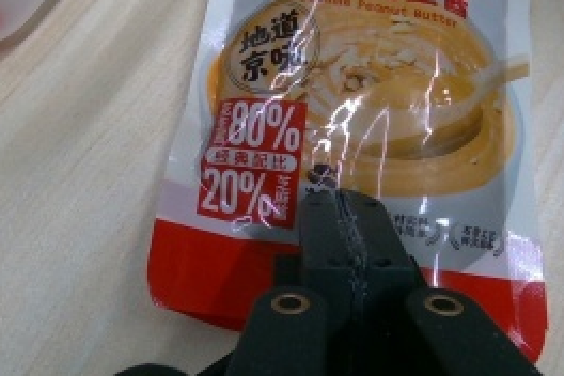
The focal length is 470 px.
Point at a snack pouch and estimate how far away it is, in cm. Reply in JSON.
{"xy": [362, 80], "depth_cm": 10.8}
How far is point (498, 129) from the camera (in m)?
0.12
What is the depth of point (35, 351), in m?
0.10
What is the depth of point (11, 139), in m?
0.12
